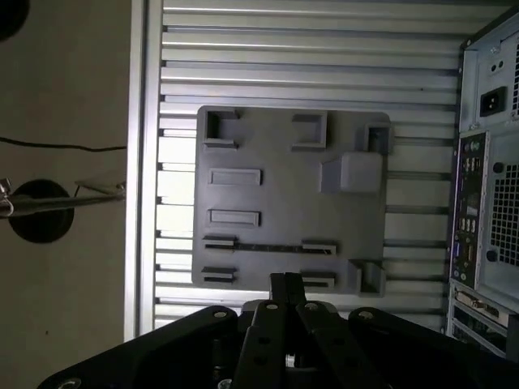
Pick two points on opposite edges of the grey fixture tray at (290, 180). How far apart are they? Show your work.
Physical span ~ 21.3 cm
Edge pixels: (195, 196), (384, 204)
Span in the image = sqrt((384 - 195)**2 + (204 - 196)**2) = 189 px
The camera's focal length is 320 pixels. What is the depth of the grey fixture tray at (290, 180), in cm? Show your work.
Depth = focal length * physical span / span in the image = 320 * 21.3 / 189 = 36.1 cm
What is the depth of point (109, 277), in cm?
114.1
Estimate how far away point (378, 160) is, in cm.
22.3
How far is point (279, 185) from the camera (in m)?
0.361
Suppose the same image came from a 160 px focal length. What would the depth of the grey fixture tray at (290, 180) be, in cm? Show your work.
Depth = focal length * physical span / span in the image = 160 * 21.3 / 189 = 18.0 cm
